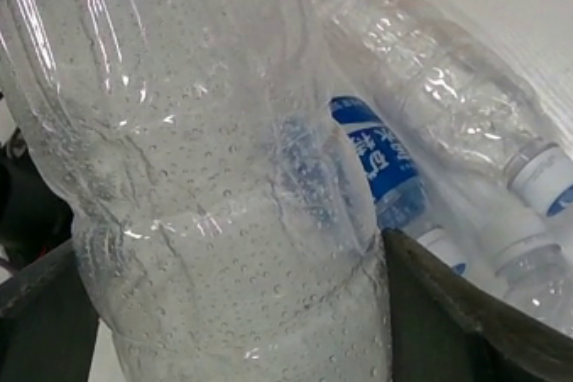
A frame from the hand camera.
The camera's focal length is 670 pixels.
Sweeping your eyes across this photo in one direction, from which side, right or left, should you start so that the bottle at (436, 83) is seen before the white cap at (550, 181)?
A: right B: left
B
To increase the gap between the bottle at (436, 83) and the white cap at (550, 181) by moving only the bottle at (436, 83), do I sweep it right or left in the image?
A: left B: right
A
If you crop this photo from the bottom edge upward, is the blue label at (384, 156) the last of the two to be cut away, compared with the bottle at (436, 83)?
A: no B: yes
A
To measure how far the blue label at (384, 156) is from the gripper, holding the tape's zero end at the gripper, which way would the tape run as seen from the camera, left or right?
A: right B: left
A
